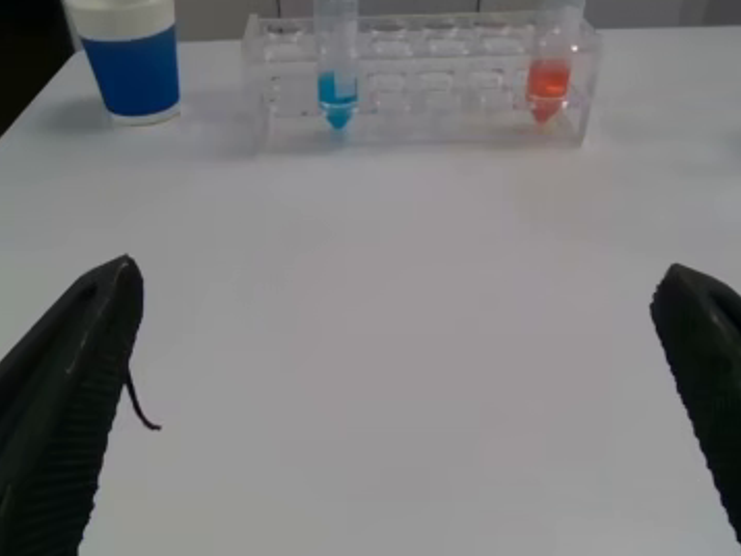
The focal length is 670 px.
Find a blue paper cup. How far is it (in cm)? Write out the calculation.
Position in the image: (123, 9)
Edge pixels: (88, 54), (175, 49)
Apparent span = √((175 − 88)² + (54 − 49)²) = 87 px
True span ≈ 6.2 cm
Distance from the camera = focal length × true span ÷ apparent span = 670 × 6.2 ÷ 87 = 47.7 cm
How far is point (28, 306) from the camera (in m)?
0.360
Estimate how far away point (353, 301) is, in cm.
35.4
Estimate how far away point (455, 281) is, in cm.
36.4
